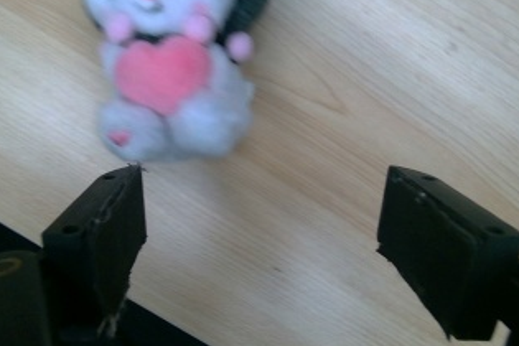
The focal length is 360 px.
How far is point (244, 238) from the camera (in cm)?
17.3
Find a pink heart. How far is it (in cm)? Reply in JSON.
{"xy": [162, 71], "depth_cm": 11.1}
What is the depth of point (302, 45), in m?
0.158
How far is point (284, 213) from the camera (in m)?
0.171
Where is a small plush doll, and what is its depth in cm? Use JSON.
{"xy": [173, 23], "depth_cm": 11.5}
